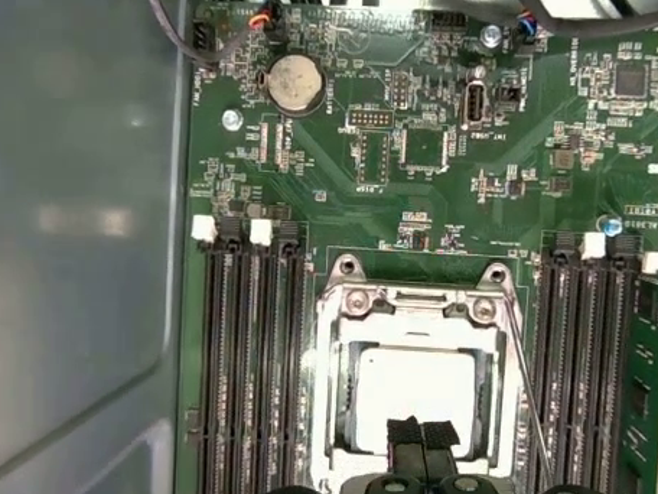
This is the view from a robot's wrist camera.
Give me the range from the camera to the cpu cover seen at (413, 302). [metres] Close to 0.208m.
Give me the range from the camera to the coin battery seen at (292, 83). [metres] Close to 0.207m.
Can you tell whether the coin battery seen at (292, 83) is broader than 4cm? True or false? False.
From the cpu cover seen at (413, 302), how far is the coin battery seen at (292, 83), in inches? approx 3.6in
